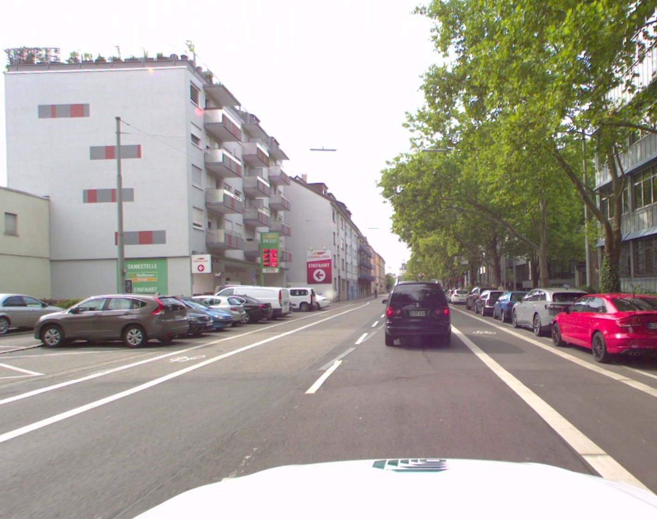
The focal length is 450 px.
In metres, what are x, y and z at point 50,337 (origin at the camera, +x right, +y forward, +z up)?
(-8.30, 15.42, -2.43)

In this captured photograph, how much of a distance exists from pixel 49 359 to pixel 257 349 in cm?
515

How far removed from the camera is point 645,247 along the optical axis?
889 inches

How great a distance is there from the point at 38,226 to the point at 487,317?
28779 mm

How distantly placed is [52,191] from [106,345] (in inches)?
873

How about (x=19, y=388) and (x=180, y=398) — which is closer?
(x=180, y=398)

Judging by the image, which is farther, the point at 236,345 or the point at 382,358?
the point at 236,345

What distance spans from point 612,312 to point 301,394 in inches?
248

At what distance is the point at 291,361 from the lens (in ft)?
32.4

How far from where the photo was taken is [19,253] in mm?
31107

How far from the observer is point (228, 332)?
62.4 feet

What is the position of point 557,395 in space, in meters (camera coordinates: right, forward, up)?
(3.18, 5.73, -1.85)

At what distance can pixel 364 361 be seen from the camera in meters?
9.18

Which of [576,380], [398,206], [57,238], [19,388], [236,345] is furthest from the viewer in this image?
[57,238]

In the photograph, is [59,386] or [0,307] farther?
[0,307]

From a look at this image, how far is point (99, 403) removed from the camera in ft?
23.3

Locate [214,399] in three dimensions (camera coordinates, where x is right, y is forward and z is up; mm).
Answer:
(-1554, 6709, -1982)

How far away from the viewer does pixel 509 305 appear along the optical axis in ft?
60.5

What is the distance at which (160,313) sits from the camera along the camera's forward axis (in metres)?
14.8

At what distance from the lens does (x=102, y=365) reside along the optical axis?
1155cm

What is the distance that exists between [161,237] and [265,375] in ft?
83.9

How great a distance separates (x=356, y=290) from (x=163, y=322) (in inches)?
2563

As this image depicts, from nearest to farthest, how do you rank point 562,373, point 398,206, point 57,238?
point 562,373, point 398,206, point 57,238
